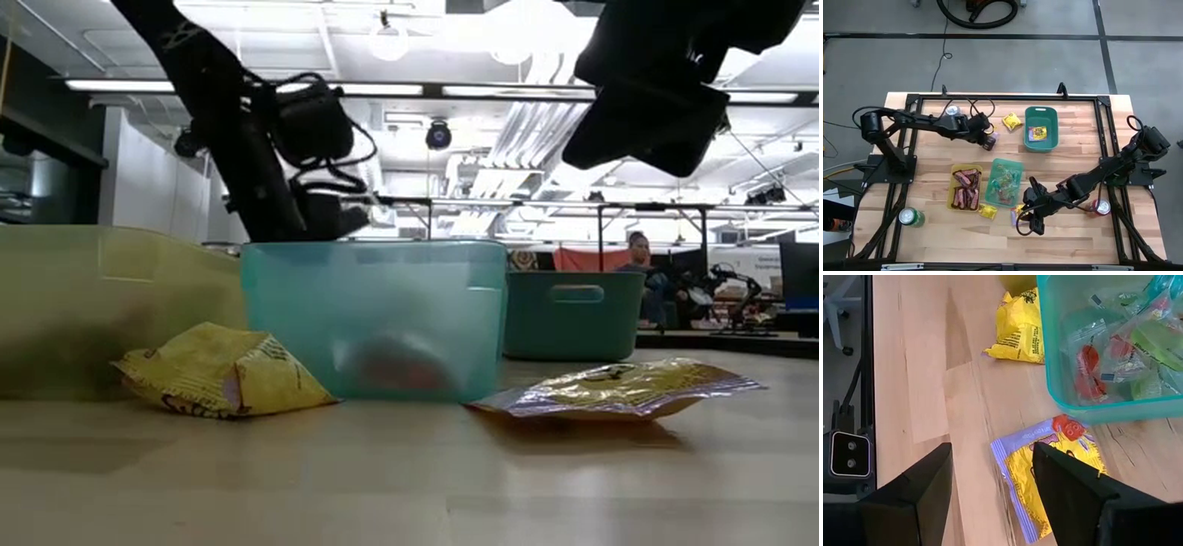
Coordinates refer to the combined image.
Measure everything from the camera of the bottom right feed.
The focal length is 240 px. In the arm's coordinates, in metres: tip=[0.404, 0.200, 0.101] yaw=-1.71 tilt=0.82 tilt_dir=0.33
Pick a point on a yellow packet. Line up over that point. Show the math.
Yellow packet: at (1027, 478)
Spot straight below the gripper: (1042, 473)
Error right in the picture ≈ -0.009 m
Error up in the picture ≈ -0.004 m
Picture right, in the arm's axes = (cos(yaw), sin(yaw)) = (cos(-1.71), sin(-1.71)) = (-0.139, -0.990)
Picture up, in the arm's axes = (-sin(yaw), cos(yaw)) = (0.990, -0.139)
Move = error right * picture right + error up * picture up = -0.009 * (-0.139, -0.990) + (-0.004) * (0.990, -0.139) = (-0.003, 0.009) m
Goal = tip + move = (0.404, 0.200) + (-0.003, 0.009) = (0.401, 0.209) m
Length of the move = sqrt((-0.003)^2 + 0.009^2) = 0.009 m
Lined up before the move (within 0.02 m)? 0.009 < 0.02, so yes
